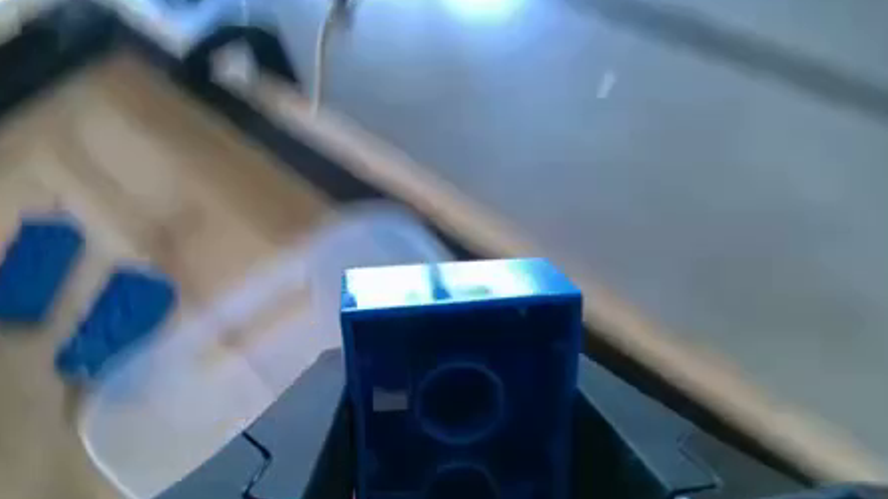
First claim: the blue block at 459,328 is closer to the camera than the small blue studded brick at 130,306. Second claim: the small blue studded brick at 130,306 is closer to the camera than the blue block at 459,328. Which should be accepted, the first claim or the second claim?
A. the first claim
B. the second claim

A

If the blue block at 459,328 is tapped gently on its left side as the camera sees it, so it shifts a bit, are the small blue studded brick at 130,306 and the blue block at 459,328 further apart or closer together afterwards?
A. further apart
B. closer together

A

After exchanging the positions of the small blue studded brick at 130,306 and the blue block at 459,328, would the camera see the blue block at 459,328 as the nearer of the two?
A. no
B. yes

A

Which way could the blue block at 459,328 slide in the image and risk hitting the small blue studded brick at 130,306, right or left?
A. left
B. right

A

